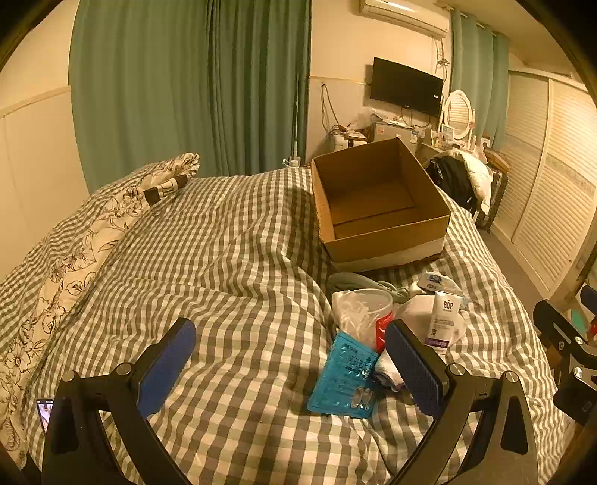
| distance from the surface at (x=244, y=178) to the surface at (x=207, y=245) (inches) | 13 |
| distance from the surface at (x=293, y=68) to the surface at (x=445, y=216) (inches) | 84 |
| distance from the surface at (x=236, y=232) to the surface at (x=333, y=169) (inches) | 9 |
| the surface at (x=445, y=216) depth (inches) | 9 |
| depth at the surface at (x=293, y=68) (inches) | 62 |
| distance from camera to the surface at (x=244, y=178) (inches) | 26 |
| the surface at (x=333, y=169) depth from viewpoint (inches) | 17 |
